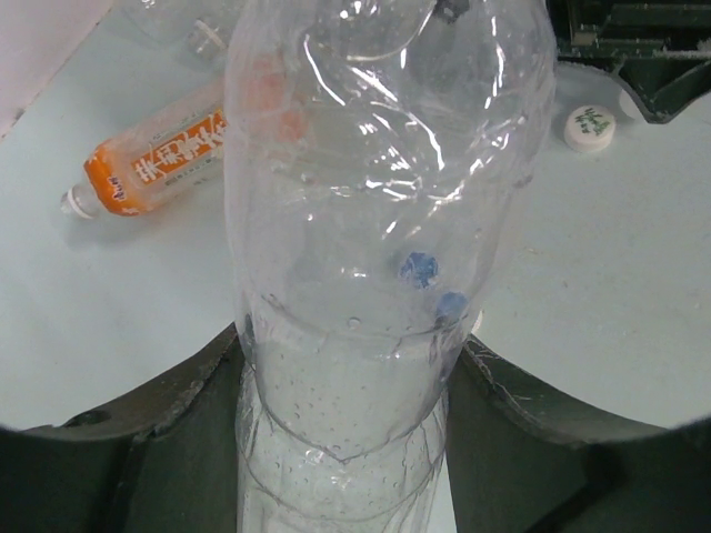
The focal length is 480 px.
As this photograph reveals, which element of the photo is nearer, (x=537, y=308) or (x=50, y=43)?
(x=537, y=308)

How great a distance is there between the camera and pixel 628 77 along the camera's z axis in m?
0.245

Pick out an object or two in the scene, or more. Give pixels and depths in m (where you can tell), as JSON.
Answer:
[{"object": "clear bottle", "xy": [373, 200]}, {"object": "counter", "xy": [50, 311], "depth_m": 0.429}, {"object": "orange-labelled bottle", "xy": [158, 161], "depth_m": 0.364}, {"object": "white cap", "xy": [591, 128], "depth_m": 0.306}]

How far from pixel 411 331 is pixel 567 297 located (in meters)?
0.219

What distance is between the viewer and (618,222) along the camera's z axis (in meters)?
0.296

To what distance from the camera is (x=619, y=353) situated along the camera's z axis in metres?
0.277

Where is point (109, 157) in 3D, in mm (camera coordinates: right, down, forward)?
(-191, -85, 370)

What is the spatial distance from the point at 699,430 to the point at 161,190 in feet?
1.288

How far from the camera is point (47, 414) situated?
0.398m

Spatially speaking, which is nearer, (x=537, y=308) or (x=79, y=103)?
(x=537, y=308)

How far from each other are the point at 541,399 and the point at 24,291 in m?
0.499

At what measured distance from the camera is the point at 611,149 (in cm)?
30.9

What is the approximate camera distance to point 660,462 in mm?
41

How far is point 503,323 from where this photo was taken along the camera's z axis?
0.302 metres

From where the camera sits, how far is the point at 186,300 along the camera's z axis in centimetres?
38.4

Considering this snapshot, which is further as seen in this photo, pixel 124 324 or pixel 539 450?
pixel 124 324

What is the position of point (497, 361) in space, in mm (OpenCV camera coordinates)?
(30, 20, 100)
